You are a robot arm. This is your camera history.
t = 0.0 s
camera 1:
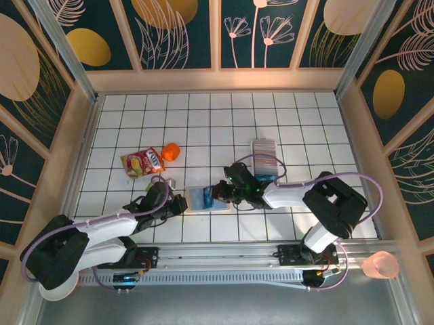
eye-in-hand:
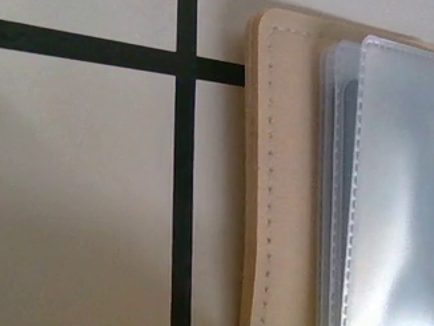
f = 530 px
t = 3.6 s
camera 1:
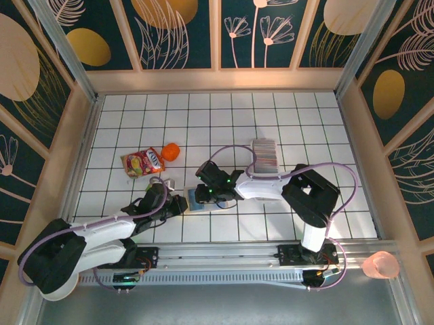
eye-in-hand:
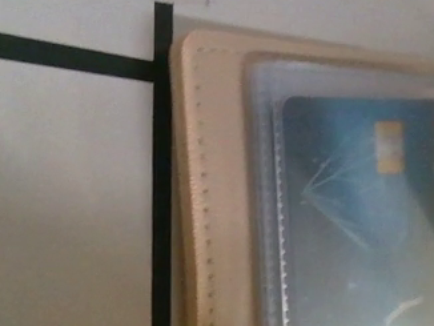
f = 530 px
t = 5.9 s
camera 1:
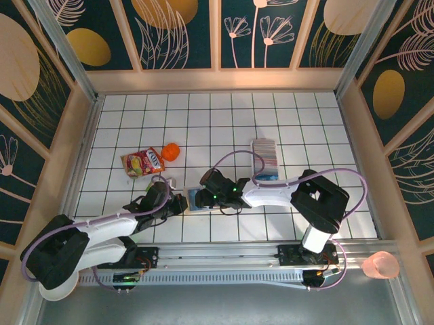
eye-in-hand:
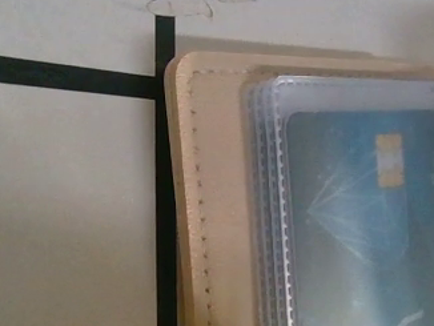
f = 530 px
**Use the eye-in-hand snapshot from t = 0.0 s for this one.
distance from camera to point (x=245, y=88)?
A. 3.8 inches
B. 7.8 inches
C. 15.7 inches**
A

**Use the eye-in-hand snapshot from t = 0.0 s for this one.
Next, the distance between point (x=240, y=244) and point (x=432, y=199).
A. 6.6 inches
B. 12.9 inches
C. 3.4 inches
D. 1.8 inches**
D

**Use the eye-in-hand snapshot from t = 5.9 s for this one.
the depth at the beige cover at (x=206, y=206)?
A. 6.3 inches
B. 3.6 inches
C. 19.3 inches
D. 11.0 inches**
B

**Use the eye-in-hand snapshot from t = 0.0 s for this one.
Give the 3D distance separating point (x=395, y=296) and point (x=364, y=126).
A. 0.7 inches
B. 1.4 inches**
B

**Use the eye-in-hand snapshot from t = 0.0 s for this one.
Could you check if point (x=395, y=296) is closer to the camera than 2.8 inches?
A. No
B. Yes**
A

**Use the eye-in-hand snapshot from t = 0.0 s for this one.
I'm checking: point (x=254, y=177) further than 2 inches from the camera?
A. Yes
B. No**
A

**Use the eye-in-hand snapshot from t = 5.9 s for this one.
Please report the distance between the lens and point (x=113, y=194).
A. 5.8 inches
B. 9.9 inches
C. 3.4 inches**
C

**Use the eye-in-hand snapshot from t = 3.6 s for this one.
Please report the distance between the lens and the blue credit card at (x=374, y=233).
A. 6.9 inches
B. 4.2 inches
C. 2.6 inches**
B

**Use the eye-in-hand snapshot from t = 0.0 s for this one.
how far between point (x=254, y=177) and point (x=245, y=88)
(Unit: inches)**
0.6 inches

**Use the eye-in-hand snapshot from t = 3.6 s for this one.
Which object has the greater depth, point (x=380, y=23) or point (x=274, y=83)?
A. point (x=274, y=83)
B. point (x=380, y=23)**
B

